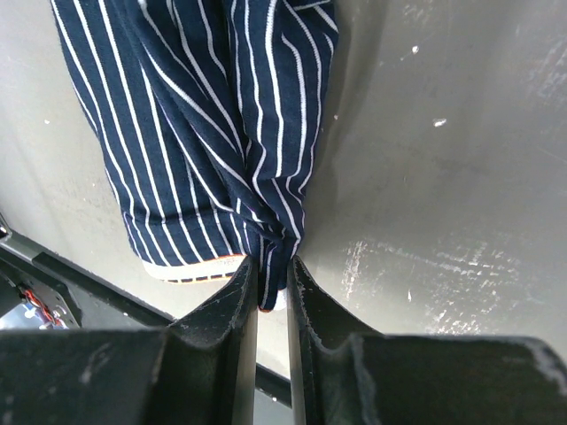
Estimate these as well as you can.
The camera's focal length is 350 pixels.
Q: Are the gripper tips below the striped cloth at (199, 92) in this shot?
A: Yes.
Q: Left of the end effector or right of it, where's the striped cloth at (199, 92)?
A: Should be left.
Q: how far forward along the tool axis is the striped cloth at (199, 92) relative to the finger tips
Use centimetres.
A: 1.2 centimetres ahead.
